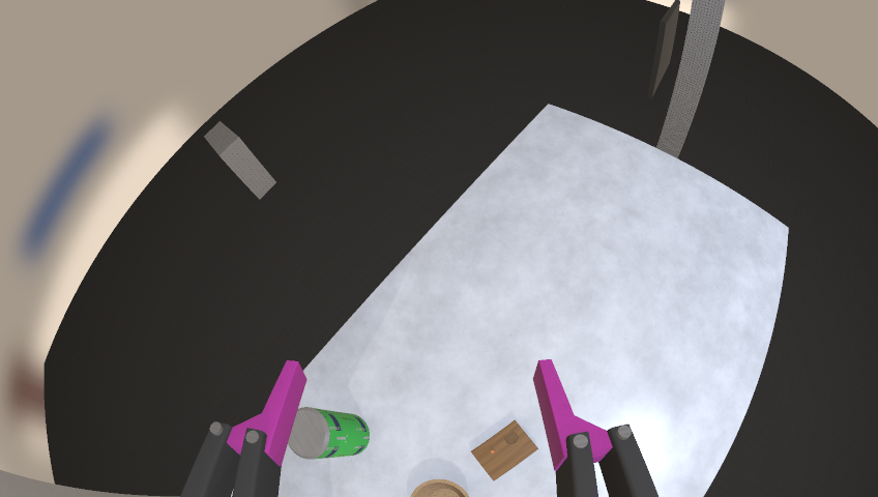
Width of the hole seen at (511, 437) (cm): 1.8
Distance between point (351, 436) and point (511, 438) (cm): 21.0
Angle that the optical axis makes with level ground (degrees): 57
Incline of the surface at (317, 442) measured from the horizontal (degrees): 1
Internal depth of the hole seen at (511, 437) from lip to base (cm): 0.9
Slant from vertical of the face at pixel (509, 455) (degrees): 90
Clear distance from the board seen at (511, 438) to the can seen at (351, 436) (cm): 14.9
